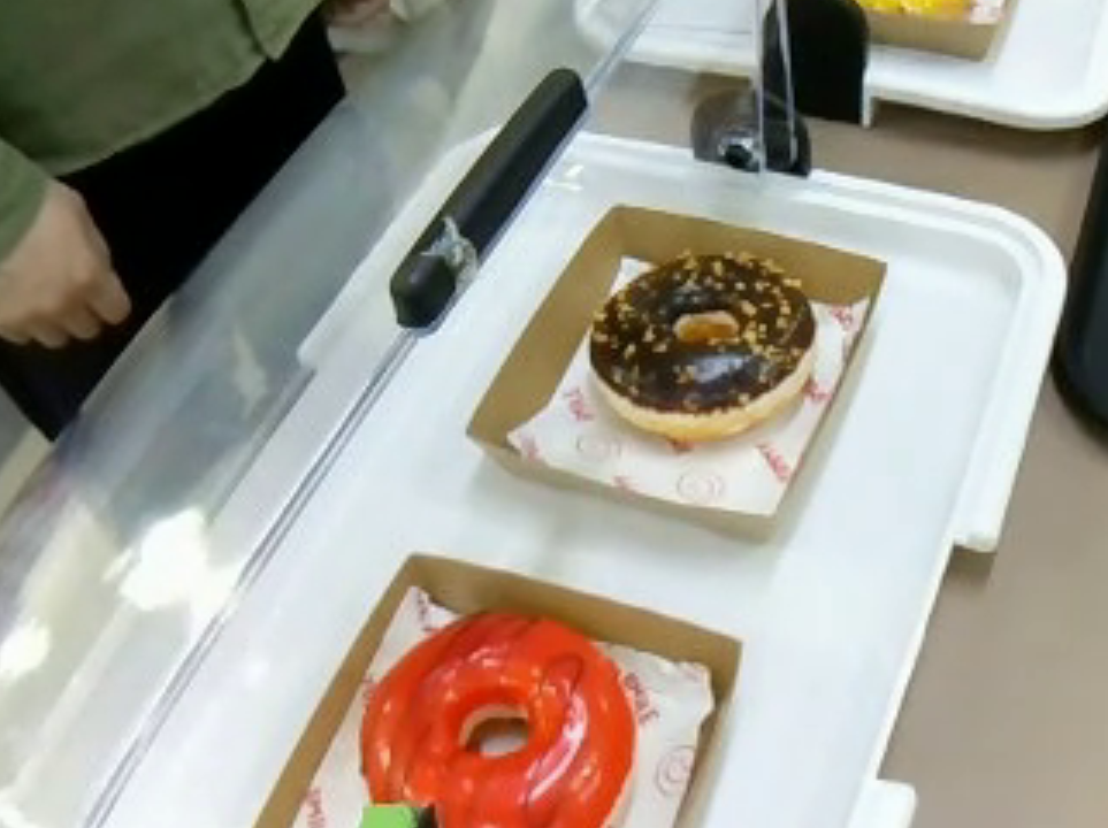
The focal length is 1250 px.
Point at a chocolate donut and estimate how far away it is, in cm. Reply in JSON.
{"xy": [705, 343], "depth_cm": 51.3}
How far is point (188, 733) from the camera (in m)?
0.44
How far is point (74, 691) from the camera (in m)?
0.25
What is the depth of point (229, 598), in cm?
25.9
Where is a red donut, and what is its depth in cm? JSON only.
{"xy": [522, 809], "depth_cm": 37.8}
